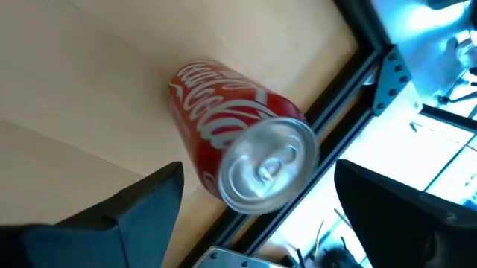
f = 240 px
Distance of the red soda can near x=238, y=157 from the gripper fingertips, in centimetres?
1.3 centimetres

